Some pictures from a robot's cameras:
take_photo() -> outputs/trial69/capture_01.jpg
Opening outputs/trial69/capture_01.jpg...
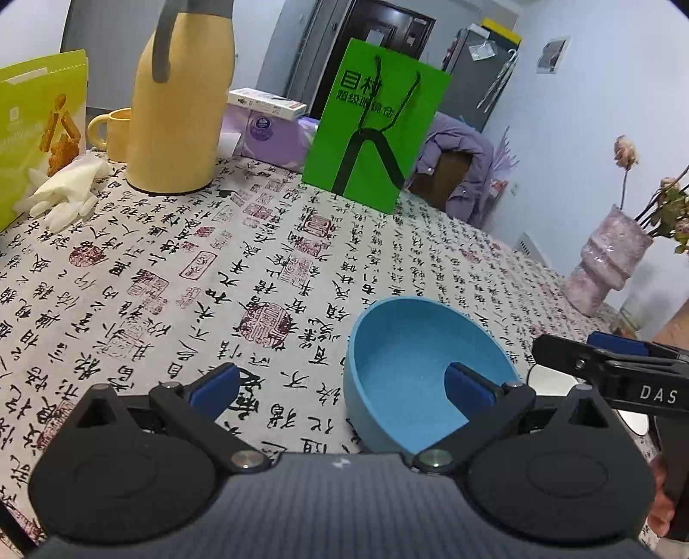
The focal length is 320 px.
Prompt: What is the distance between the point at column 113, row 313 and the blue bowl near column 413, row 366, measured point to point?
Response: 10.8 in

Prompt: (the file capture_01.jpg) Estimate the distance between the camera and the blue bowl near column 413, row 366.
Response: 10.9 in

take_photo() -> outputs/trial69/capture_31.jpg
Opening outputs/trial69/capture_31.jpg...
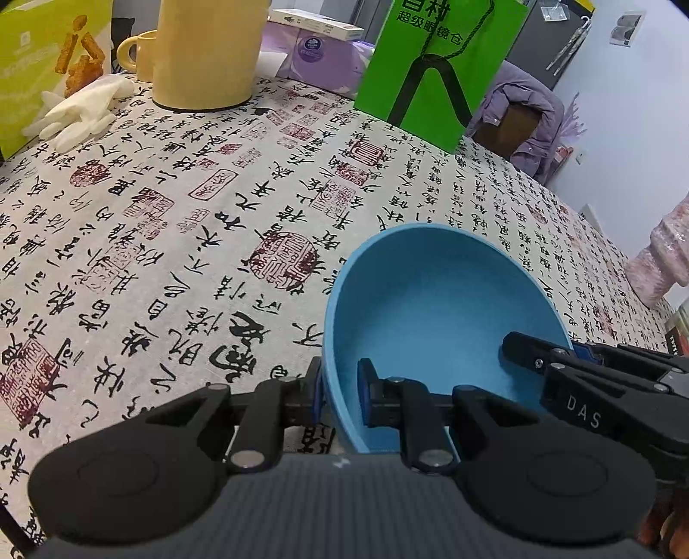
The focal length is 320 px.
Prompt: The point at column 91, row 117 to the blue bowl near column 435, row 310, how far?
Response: 15.8 in

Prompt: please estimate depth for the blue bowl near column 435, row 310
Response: 7.5 in

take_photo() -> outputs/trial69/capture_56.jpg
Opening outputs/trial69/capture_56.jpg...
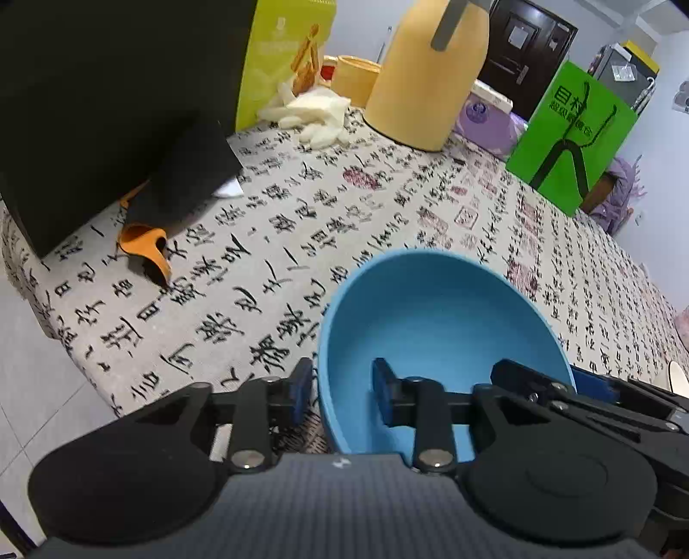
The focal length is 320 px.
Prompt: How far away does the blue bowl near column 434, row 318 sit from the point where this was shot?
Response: 7.5 in

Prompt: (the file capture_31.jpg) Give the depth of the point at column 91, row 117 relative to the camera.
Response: 9.6 in

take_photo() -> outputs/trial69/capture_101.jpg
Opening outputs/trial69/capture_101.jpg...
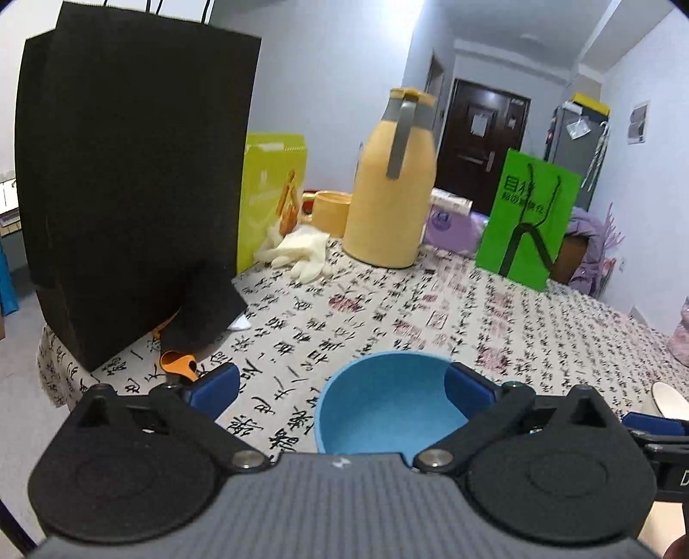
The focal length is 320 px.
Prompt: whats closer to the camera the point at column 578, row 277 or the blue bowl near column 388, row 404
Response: the blue bowl near column 388, row 404

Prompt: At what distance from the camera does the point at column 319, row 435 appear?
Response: 6.5 in

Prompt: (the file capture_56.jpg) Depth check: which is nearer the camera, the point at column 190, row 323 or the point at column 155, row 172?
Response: the point at column 190, row 323

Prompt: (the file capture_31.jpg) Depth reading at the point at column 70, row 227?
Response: 7.2 in

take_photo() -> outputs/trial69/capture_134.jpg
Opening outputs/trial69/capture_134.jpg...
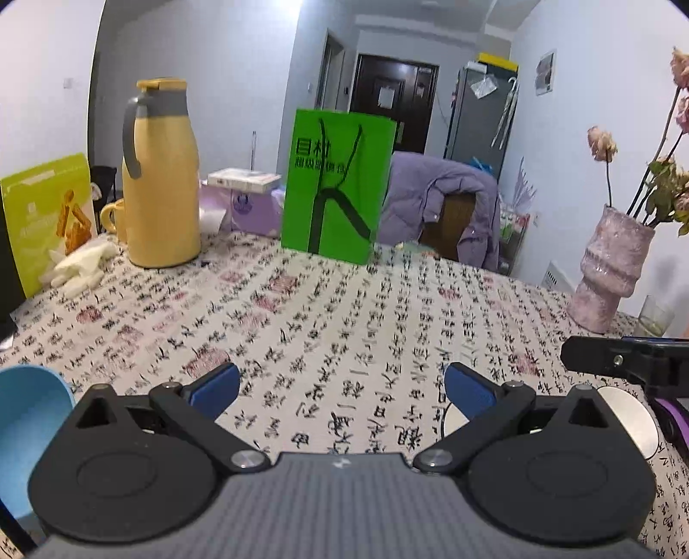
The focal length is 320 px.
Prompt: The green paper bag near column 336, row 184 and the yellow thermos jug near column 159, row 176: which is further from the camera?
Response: the green paper bag

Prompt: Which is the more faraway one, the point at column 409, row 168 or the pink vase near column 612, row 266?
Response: the point at column 409, row 168

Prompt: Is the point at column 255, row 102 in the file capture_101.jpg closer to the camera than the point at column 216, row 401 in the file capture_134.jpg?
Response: no

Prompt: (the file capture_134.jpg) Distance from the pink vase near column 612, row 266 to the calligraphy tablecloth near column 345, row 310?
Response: 19.9 in

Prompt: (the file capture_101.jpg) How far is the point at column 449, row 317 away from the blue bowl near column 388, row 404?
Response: 9.7 in

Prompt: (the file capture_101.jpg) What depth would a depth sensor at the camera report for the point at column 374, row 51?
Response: 93.5 in

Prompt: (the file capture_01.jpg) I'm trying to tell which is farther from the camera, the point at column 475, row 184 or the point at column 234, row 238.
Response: the point at column 475, row 184

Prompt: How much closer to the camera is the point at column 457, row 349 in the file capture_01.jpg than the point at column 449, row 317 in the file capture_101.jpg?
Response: 7.3 in

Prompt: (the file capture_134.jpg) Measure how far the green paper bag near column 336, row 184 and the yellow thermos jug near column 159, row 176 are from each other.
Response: 12.0 in

